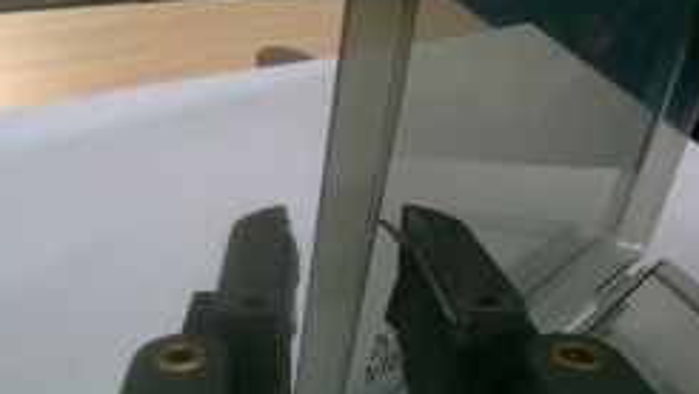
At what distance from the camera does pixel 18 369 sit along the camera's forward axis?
0.166 metres

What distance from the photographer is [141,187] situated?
9.33 inches

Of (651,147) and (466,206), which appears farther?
(651,147)

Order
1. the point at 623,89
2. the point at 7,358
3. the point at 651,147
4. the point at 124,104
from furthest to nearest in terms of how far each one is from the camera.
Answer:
the point at 124,104 > the point at 651,147 > the point at 623,89 > the point at 7,358

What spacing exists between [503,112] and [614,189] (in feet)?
0.291

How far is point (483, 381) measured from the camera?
74mm

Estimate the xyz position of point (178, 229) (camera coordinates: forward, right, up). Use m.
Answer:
(0.228, -0.065, -0.012)

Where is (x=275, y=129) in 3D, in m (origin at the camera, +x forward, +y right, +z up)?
(0.299, -0.037, 0.032)

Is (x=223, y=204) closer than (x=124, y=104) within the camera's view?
Yes

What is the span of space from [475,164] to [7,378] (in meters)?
0.143

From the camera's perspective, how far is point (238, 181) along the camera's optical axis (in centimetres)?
26.2

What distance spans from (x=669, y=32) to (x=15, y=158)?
0.782 ft

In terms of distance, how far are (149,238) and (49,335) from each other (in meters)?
0.053

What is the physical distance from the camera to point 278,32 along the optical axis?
41.9 cm

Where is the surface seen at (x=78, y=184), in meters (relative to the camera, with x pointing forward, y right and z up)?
(0.225, -0.103, 0.005)

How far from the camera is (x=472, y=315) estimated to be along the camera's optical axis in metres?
0.073

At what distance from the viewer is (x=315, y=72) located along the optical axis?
353mm

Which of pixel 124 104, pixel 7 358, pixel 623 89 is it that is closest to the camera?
pixel 7 358

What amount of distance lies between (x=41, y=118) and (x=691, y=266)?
33.7 centimetres

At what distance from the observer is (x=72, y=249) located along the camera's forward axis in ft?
0.665

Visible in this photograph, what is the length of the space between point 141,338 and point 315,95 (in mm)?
183

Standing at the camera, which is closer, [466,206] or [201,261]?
[466,206]

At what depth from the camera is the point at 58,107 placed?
251 millimetres
